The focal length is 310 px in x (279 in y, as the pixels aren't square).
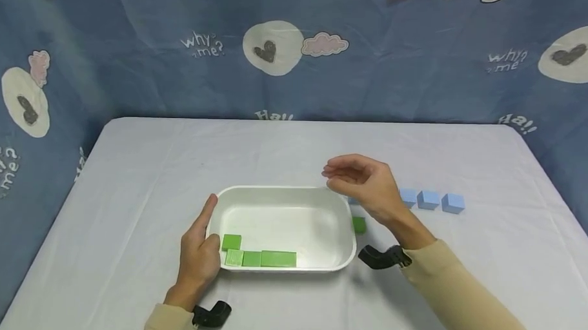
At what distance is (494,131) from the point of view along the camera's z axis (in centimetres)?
76.0

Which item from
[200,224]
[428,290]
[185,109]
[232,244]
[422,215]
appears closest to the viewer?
[428,290]

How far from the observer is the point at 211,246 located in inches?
18.61

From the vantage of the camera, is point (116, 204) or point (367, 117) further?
point (367, 117)

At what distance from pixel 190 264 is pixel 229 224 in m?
0.131

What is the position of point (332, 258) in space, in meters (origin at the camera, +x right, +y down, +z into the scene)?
(0.065, 0.179, 0.561)

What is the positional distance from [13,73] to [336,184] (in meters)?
0.530

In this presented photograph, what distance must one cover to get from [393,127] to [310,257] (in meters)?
0.421

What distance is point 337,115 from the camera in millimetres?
792

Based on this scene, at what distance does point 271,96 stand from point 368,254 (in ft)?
1.434

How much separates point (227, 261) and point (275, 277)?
0.088m

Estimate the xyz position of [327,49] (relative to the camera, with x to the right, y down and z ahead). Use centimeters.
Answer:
(6.7, -26.0, 62.5)

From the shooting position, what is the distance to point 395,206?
0.457 metres

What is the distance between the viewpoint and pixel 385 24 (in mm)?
580

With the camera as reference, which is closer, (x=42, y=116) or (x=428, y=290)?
(x=428, y=290)

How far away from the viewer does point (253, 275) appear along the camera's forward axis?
0.536 meters

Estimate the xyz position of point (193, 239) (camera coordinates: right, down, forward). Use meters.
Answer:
(-0.153, 0.126, 0.473)

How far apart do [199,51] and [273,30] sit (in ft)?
0.555

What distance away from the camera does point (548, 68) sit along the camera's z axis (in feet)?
2.181

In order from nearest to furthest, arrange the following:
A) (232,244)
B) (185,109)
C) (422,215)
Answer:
(232,244), (422,215), (185,109)

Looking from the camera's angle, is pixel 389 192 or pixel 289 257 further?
pixel 289 257

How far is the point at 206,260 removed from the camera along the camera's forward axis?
45.9 centimetres

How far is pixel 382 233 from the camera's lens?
0.593 meters
